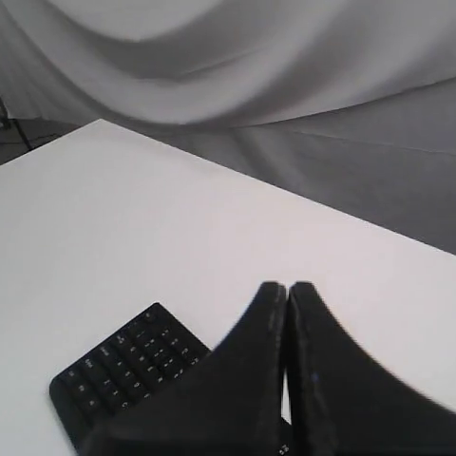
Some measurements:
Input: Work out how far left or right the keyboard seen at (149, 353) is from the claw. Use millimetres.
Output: Lining my fingers up with the keyboard seen at (149, 353) takes a sideways move of 139 mm left.
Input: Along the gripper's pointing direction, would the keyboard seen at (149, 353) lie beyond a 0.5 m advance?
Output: No.
